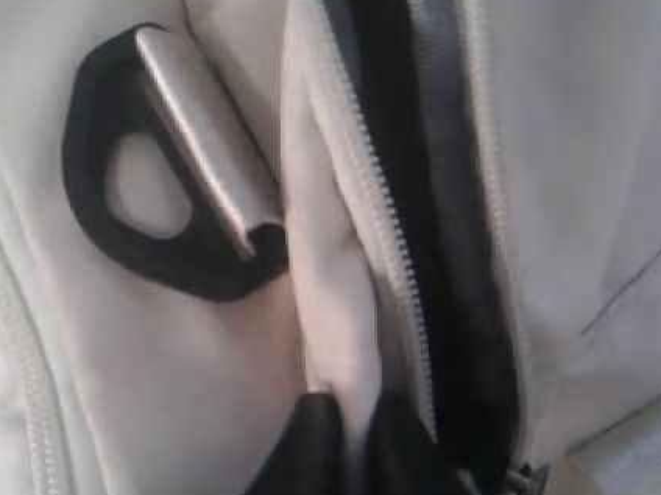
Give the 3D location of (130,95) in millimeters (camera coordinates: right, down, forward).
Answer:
(-41, -31, 157)

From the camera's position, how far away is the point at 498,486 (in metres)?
0.17

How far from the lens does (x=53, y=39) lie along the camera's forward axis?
0.524ft

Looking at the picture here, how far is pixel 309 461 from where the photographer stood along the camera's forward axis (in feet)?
0.31

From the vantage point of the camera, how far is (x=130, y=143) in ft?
0.51

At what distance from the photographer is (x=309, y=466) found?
9.3 cm

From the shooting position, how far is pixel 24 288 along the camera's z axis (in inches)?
5.85

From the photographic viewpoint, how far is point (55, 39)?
0.16 meters

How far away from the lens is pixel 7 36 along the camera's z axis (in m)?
0.16

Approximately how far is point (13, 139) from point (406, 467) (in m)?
0.11

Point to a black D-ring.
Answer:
(159,181)

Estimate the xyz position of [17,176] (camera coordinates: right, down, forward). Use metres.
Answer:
(-0.062, -0.014, 0.153)
